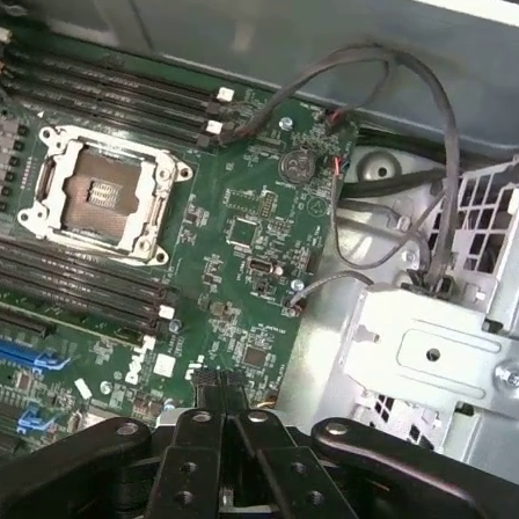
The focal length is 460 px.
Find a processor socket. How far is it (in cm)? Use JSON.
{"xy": [103, 185], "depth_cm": 29.5}
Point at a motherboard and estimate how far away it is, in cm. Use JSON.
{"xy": [83, 251], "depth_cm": 29.8}
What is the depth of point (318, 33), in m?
0.20
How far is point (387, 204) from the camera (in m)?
0.30
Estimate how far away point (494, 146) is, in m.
0.27
